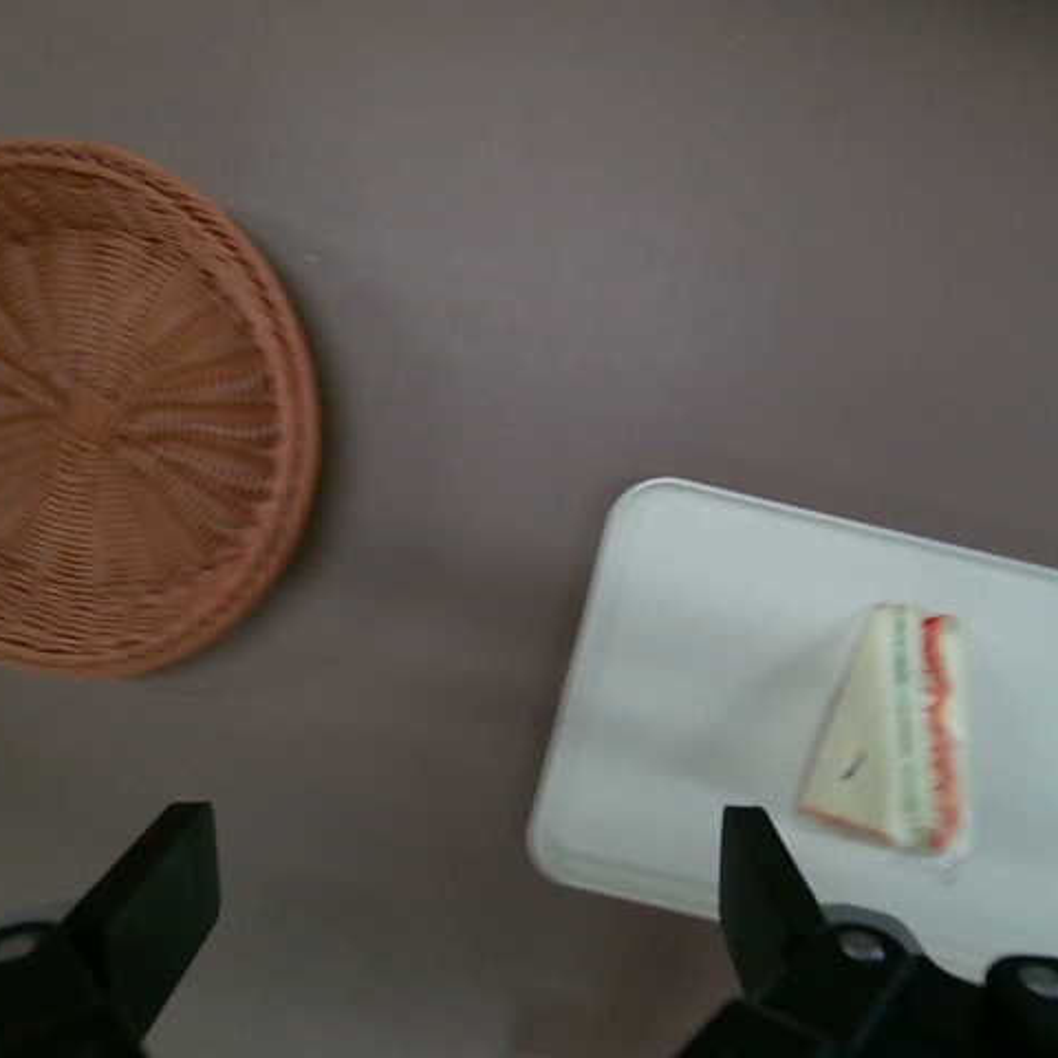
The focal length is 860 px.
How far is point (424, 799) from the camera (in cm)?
55.0
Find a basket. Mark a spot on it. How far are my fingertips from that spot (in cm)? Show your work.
Where the fingertips would meet: pixel (476, 814), depth ≈ 16.3 cm
Basket: pixel (76, 391), depth ≈ 50.9 cm
Ahead = object depth - fingertip depth = 50.9 - 16.3 = 34.6 cm
Right of the fingertips ≈ -26.5 cm
Down from the fingertips ≈ -14.2 cm
Total distance = √(ahead² + right² + down²) = √(34.6² + (-26.5)² + (-14.2)²) = 45.8 cm
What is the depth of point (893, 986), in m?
0.10
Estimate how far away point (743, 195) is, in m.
0.49
